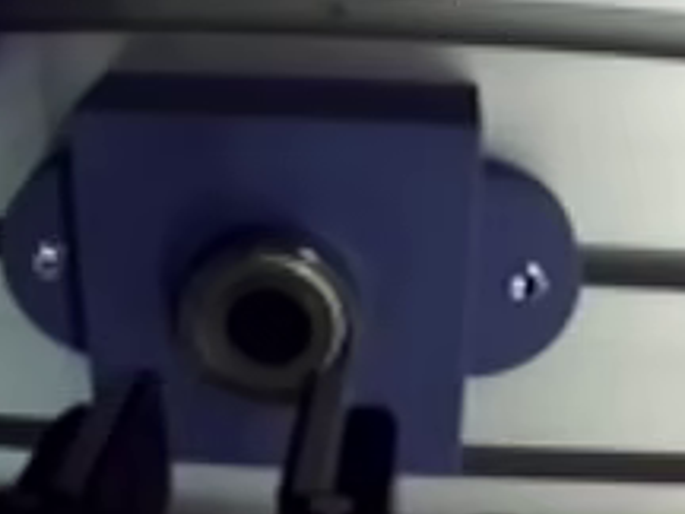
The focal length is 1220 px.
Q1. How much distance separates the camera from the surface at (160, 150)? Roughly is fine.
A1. 218 millimetres

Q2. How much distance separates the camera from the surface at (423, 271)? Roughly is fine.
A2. 224 millimetres

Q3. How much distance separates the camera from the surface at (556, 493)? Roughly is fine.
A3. 274 millimetres

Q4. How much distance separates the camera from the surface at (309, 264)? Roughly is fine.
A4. 218 millimetres

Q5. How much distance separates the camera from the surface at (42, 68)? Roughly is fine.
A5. 240 millimetres

